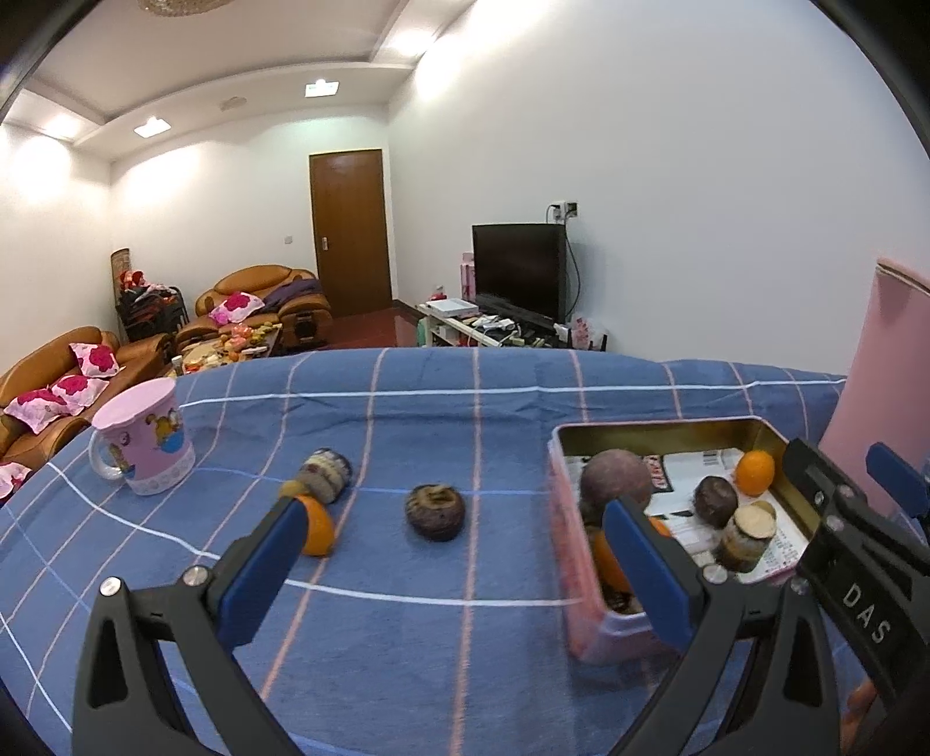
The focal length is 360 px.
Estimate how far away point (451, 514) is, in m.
0.209
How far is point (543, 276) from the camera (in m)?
1.517
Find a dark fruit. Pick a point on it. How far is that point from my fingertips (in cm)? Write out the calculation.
Where the fingertips would meet: pixel (454, 490), depth: about 13.1 cm
Dark fruit: pixel (435, 512), depth: about 20.8 cm
Forward = object depth - fingertip depth = 20.8 - 13.1 = 7.7 cm
Right of the fingertips: about -1.2 cm
Down from the fingertips: about 3.5 cm
Total distance = sqrt(forward^2 + right^2 + down^2) = sqrt(7.7^2 + (-1.2)^2 + 3.5^2) = 8.5 cm
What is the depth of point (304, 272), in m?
3.425
